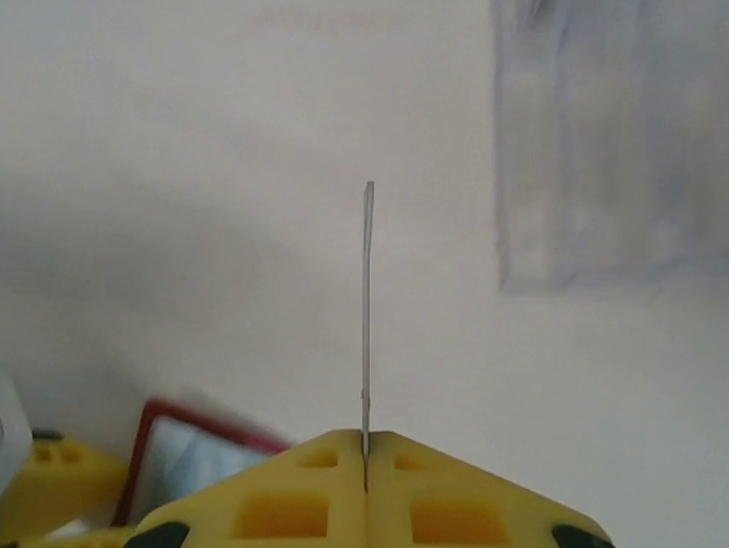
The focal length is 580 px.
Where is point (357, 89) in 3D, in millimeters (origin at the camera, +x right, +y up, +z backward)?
(-3, 87, -268)

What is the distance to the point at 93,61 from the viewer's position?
0.326 m

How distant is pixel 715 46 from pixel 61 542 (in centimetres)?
31.2

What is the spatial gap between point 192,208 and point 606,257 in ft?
0.635

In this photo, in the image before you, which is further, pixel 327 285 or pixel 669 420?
pixel 327 285

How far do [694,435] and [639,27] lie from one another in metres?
0.158

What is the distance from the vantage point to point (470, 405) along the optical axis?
23.3 centimetres

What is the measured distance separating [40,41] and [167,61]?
0.100 metres

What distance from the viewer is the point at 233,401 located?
0.268 meters

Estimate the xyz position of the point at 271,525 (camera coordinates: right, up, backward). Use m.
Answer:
(-0.012, -0.032, -0.074)

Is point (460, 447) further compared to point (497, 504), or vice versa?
point (460, 447)

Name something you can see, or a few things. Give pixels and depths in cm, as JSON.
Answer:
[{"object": "holder", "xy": [195, 457], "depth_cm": 26.9}]

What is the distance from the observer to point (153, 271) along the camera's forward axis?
0.960 ft

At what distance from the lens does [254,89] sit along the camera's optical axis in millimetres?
287

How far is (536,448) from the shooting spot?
222 millimetres

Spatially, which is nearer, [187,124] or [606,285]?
[606,285]

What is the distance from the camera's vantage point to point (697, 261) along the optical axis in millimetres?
212

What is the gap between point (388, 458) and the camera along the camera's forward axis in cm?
8.1
